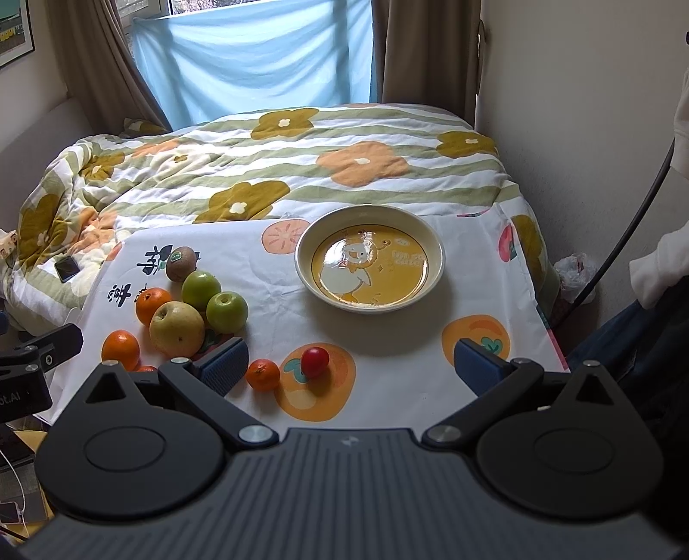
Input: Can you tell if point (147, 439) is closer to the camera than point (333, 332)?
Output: yes
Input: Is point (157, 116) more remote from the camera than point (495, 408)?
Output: yes
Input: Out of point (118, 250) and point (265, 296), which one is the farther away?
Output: point (118, 250)
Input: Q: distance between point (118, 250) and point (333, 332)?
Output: 45.0cm
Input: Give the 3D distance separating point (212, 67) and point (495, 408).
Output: 183.4cm
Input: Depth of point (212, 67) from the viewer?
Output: 134.5cm
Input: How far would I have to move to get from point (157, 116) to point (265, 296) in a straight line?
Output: 166.8cm
